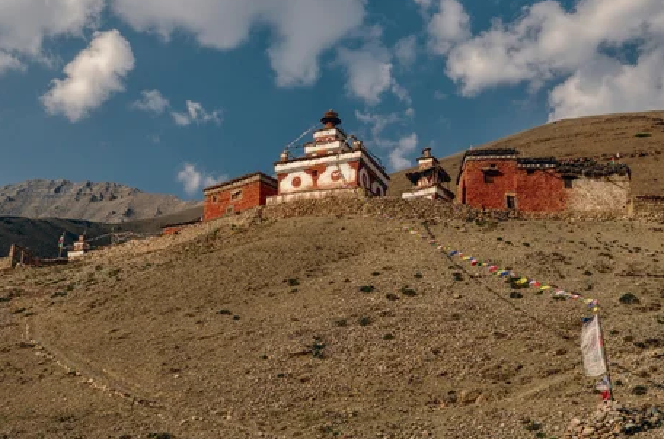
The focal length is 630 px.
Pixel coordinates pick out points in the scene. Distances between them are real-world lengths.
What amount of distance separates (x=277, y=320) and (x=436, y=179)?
1118 inches

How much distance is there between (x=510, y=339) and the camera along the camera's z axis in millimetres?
27927

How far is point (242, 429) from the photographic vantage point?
2279 centimetres

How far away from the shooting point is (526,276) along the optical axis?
1396 inches

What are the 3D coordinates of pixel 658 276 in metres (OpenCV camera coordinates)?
(18.34, 3.24, 35.49)

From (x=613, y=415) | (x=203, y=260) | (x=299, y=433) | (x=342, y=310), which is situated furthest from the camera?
(x=203, y=260)

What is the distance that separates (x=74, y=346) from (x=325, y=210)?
2219cm

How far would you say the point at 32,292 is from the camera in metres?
43.7

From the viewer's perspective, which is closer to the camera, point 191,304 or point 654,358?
point 654,358

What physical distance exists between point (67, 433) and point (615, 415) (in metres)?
19.1

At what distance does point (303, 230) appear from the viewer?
4599 centimetres

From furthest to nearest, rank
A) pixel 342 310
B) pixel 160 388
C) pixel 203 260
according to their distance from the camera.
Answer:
pixel 203 260
pixel 342 310
pixel 160 388

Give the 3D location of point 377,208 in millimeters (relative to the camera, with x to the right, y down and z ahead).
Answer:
(3433, -800, 47491)

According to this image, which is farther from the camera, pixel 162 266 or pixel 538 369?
pixel 162 266

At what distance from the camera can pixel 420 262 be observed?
38109 mm

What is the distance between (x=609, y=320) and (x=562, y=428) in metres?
11.2

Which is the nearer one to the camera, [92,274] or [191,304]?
[191,304]

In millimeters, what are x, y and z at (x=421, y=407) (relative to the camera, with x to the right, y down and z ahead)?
(3350, 7061, 23427)

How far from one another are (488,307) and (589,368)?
36.0 feet

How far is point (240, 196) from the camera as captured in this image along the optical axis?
185ft

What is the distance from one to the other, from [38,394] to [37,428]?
364 centimetres

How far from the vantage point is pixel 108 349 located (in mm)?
31773

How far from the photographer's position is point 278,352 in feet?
94.2
